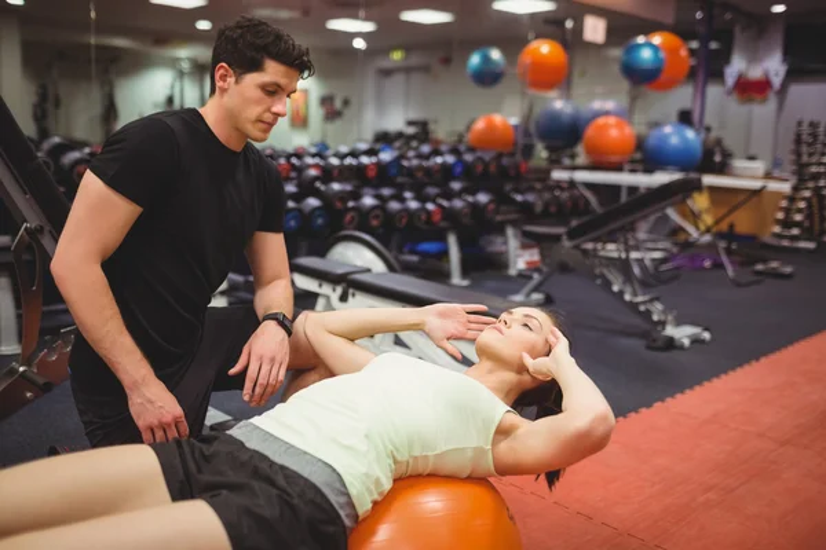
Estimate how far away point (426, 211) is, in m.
5.22
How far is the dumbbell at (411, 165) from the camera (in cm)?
548.8
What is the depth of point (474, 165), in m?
5.77
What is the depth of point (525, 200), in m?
5.83
